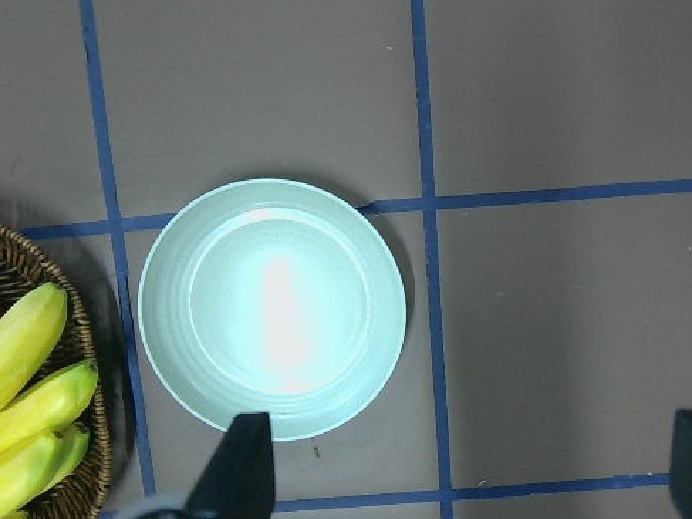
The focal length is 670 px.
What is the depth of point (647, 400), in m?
0.530
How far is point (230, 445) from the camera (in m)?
0.125
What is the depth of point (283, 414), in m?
0.511
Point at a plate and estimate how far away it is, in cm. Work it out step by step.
Location: (272, 300)
Endpoints: (140, 282), (404, 333)
Apparent size = √((404 - 140)² + (333 - 282)²) = 269 px
True size ≈ 19.5 cm
Depth = focal length × true size / apparent size = 670 × 19.5 / 269 = 48.6 cm
